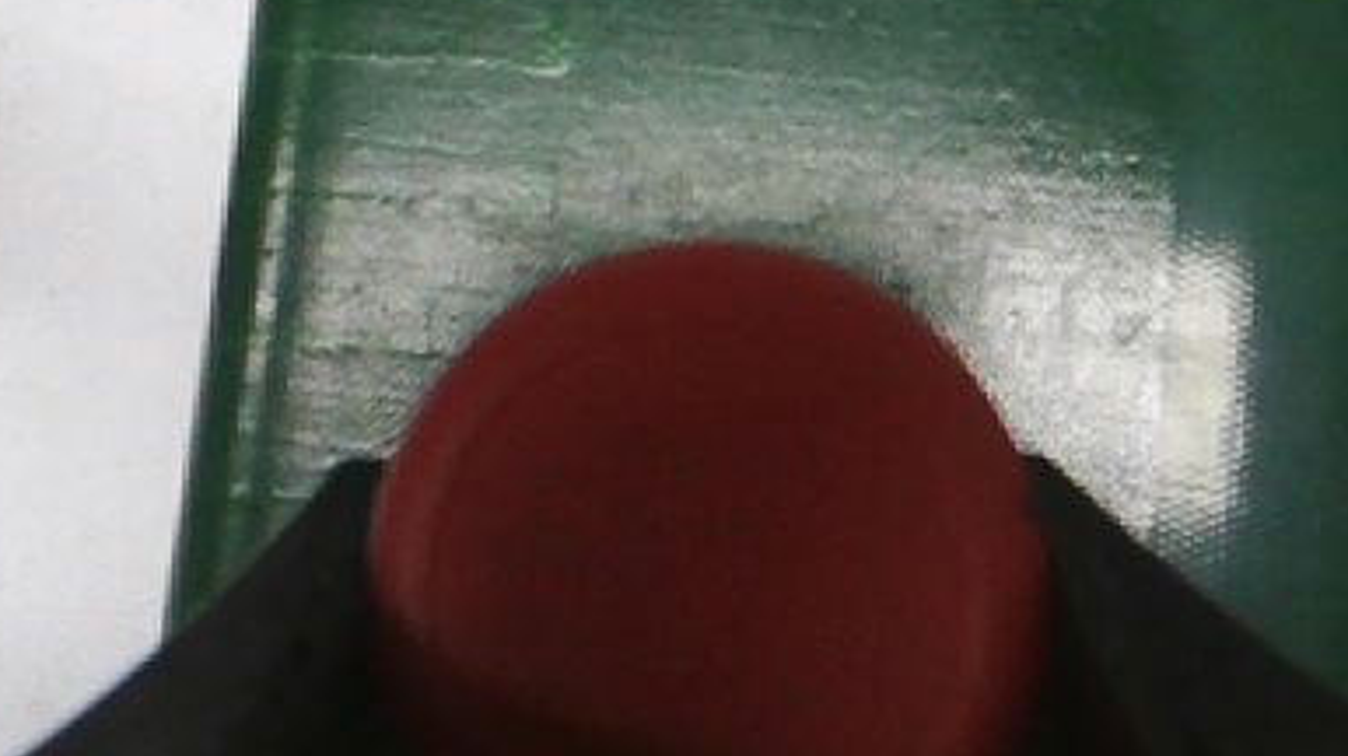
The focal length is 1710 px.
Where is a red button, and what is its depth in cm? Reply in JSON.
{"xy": [712, 572], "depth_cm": 9.9}
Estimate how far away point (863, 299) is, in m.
0.108
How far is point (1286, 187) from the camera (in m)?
0.169
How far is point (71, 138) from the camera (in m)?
0.246
